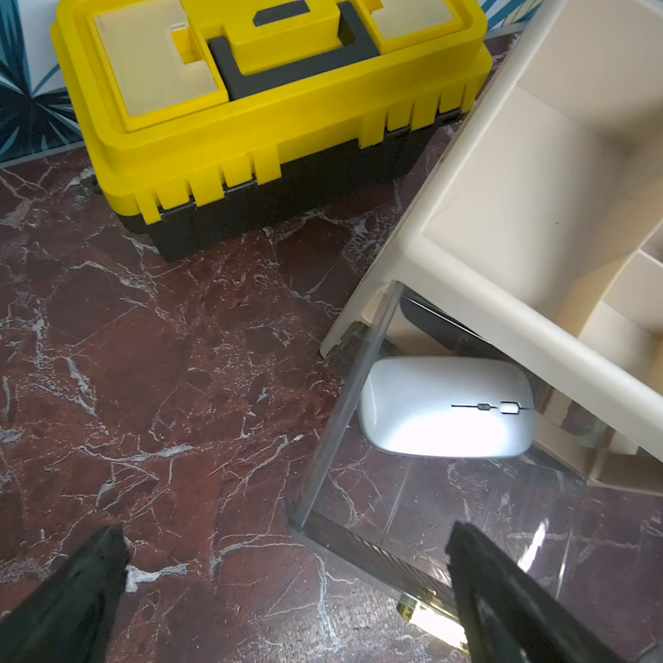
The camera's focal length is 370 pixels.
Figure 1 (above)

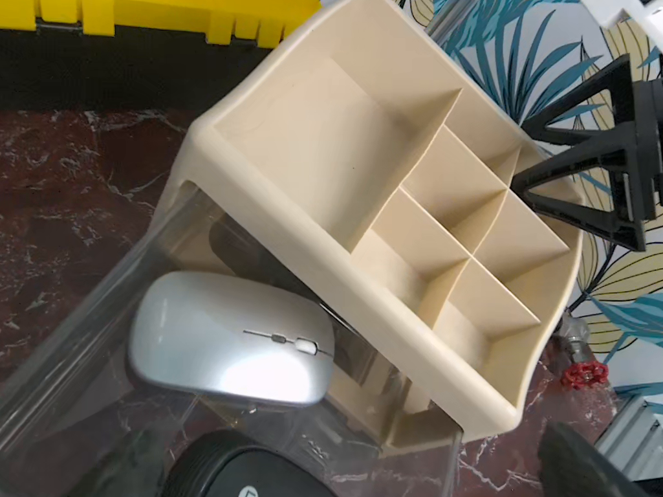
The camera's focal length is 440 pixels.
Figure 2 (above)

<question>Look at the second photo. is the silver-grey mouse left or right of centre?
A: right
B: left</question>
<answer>B</answer>
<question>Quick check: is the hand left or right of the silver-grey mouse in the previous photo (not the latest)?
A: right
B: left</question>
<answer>B</answer>
